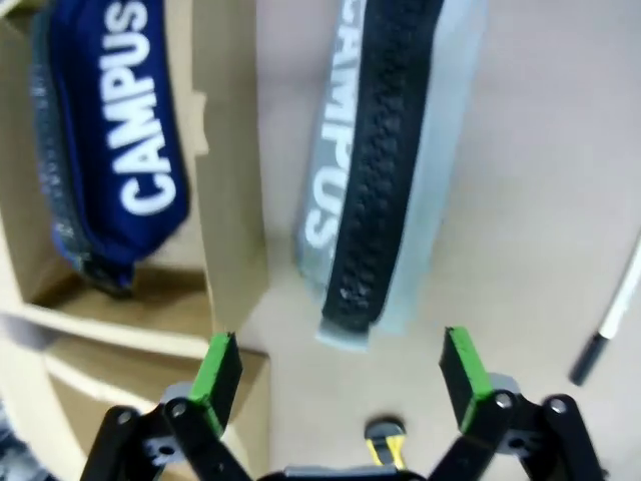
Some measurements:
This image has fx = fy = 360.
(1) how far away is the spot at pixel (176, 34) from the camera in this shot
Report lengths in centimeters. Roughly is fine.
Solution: 21 cm
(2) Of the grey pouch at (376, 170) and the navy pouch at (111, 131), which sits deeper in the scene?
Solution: the navy pouch
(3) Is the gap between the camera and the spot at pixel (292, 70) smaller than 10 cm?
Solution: no
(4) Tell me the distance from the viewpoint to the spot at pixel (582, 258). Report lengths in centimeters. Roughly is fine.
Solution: 21 cm
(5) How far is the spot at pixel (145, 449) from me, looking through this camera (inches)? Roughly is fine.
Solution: 3 in
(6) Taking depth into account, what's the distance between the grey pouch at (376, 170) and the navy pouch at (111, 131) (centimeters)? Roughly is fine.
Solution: 19 cm
